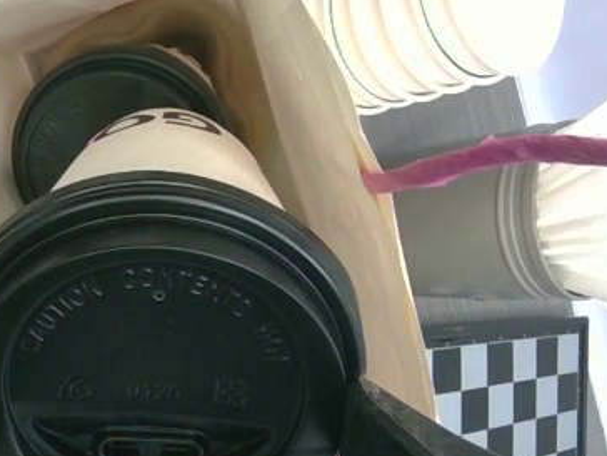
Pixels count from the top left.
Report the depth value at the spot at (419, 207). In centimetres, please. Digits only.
48.1
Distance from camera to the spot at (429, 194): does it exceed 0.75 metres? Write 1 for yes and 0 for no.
0
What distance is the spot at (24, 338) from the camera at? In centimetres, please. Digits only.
12.6
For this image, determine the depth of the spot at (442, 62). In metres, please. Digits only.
0.340
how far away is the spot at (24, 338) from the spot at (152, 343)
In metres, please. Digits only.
0.024
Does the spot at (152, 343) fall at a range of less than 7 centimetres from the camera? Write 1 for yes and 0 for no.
0
